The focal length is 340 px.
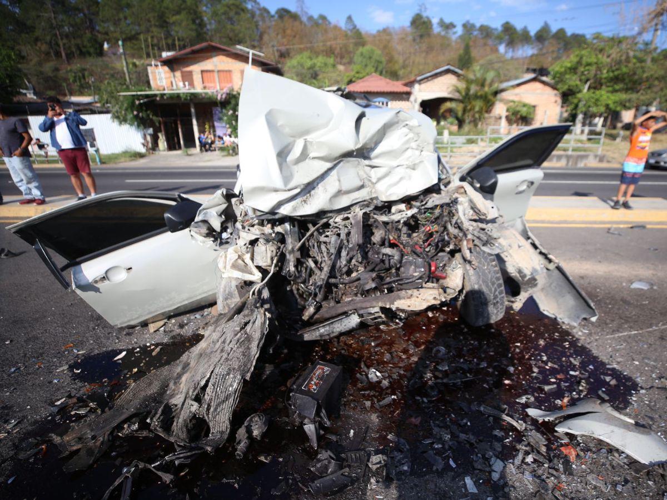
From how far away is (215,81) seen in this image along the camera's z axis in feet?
92.1

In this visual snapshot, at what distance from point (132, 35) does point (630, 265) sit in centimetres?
7278

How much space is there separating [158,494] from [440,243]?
2.67 metres

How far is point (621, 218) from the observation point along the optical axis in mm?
6477

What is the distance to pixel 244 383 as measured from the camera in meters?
2.74

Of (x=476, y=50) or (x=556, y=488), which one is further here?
(x=476, y=50)

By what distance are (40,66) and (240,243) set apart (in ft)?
204

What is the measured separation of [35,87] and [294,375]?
57854mm

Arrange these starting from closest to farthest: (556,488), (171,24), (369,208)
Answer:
(556,488), (369,208), (171,24)

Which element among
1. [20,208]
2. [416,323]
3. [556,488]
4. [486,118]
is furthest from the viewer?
[486,118]

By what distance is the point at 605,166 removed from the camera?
1543 centimetres

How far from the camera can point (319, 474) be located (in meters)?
2.03

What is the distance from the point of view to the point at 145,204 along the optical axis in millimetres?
3529

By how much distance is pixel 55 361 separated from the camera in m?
3.11

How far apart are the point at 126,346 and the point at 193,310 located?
719mm

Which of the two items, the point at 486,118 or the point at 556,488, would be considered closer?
the point at 556,488

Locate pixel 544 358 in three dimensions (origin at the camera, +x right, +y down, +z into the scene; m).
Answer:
(1.81, 0.93, 2.96)

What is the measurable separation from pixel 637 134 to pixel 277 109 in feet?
23.2

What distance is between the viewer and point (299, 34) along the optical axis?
6375 centimetres

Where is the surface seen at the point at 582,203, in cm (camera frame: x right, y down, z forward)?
(535, -100, 741)

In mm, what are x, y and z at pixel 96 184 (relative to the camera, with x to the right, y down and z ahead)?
(-7963, -2199, 11609)

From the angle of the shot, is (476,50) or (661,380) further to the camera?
(476,50)

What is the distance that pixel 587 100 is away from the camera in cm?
2688
